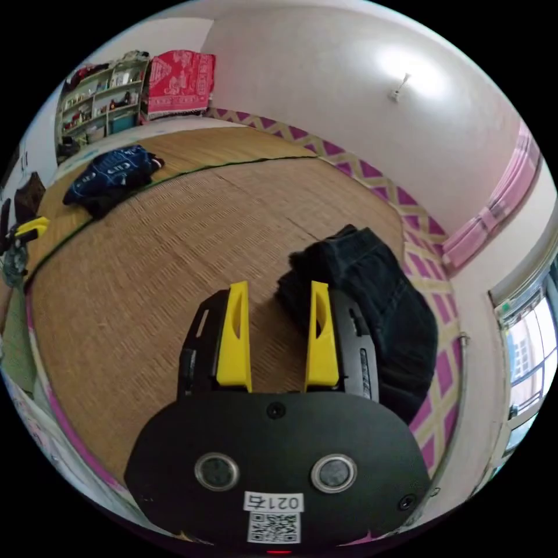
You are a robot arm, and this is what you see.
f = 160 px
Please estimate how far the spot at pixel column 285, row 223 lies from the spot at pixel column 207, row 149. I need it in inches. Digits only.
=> 27.0
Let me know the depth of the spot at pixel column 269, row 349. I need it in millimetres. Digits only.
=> 254
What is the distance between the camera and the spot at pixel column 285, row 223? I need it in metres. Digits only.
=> 0.456
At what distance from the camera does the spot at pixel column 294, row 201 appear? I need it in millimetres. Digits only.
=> 556
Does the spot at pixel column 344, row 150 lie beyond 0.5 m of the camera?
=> yes
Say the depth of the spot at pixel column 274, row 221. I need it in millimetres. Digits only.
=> 442
